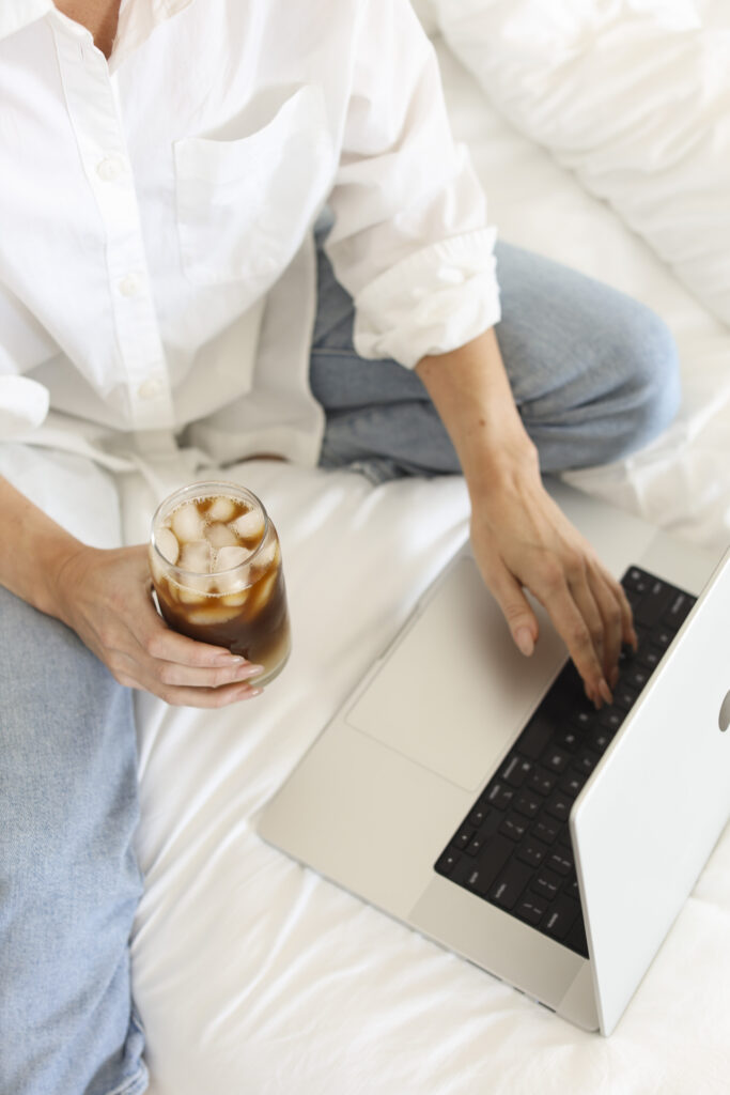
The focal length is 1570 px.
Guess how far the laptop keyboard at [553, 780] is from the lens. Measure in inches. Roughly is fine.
40in
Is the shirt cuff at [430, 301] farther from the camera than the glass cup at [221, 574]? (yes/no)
Yes
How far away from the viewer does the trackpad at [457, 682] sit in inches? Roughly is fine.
42in
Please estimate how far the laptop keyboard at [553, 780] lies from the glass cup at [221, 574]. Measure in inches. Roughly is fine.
11in
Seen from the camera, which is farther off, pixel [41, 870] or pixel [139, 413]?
Pixel [139, 413]
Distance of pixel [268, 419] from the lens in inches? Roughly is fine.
49in
